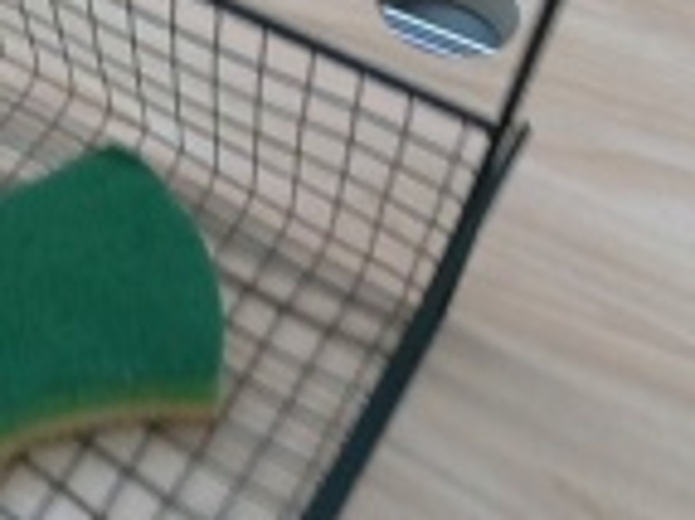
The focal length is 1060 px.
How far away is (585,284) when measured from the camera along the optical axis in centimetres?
30.9

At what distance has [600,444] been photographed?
27.9 centimetres

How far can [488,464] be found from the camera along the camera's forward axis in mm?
270

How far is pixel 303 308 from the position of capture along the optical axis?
288 mm

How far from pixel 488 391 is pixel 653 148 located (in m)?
0.111

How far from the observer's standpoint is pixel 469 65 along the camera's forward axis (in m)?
0.357

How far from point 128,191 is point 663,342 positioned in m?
0.153

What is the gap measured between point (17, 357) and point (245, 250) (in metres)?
0.074

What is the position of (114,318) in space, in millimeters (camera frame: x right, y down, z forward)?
(-59, 15, 260)

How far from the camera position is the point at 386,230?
1.010ft

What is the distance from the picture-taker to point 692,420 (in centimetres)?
28.7

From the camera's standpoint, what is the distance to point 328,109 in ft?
1.099

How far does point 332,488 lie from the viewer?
0.837 feet

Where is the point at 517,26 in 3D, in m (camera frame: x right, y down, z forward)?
(0.057, -0.080, 0.377)

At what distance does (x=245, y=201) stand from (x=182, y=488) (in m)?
0.092

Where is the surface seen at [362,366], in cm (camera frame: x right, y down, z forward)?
(0.3, 2.8, 28.0)

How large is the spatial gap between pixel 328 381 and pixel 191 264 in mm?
47
